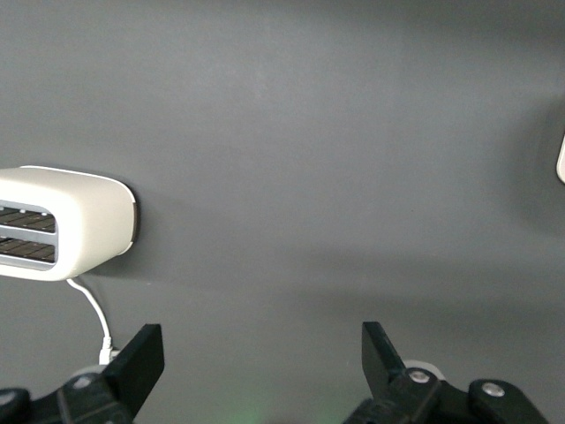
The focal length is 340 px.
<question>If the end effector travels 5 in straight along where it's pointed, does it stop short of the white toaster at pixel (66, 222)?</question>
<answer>Yes</answer>
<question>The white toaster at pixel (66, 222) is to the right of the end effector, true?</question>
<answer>No</answer>
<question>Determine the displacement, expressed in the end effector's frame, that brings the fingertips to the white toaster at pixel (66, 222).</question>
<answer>10.6 in left / 1.2 in up / 10.7 in forward</answer>
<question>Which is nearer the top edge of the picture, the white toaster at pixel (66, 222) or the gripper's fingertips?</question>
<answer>The white toaster at pixel (66, 222)</answer>
